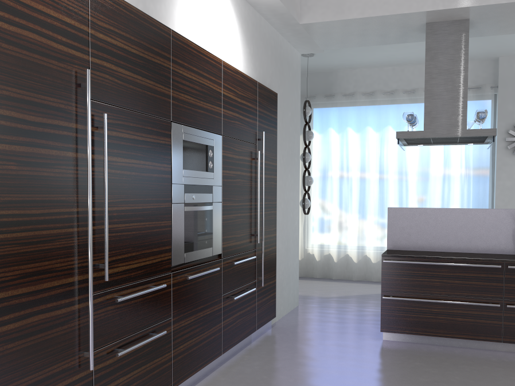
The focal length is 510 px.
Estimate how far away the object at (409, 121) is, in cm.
547.8
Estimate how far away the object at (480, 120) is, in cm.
528.7
